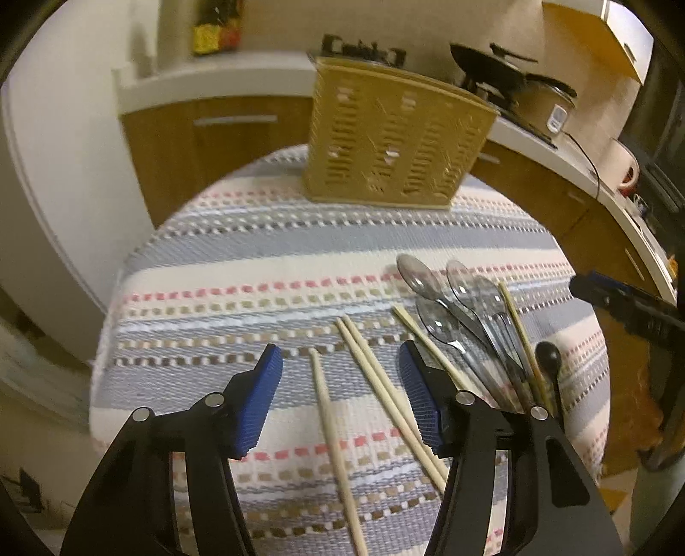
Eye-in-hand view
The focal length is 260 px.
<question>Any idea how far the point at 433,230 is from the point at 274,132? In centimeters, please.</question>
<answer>30.9 centimeters.</answer>
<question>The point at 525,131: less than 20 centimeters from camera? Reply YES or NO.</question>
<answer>NO.</answer>
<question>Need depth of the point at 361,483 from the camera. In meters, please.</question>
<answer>0.132 meters.</answer>
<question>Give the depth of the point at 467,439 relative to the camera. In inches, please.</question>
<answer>2.2 inches.</answer>
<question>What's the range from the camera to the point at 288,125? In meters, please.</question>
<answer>0.375 meters.</answer>
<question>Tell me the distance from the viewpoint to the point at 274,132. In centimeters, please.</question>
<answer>38.1 centimeters.</answer>
